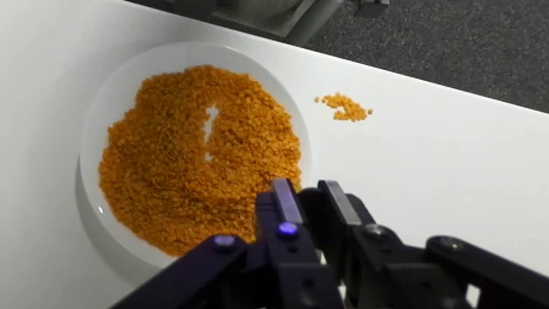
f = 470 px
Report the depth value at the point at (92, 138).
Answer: 0.347 meters
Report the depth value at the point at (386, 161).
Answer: 0.429 meters
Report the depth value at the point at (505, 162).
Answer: 0.468 meters
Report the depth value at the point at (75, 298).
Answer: 0.329 meters
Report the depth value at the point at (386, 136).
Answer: 0.434 meters
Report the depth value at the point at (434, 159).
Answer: 0.445 meters
